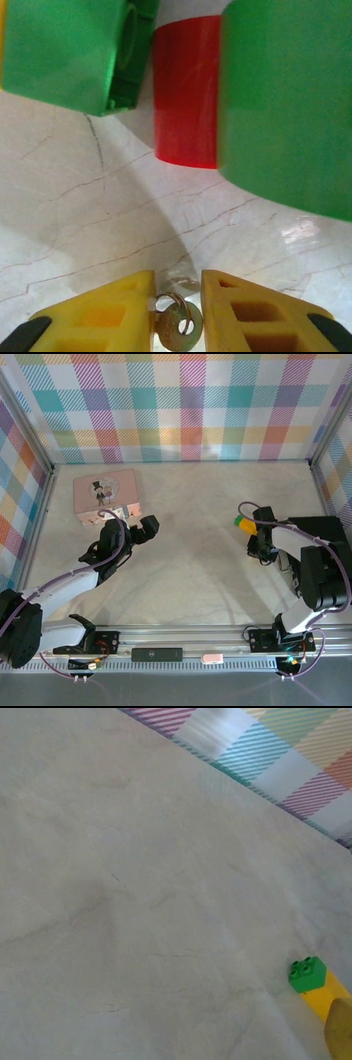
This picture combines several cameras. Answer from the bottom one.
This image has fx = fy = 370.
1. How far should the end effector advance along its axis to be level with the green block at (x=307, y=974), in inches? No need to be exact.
10
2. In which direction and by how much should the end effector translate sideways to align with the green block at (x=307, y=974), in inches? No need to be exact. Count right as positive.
+7
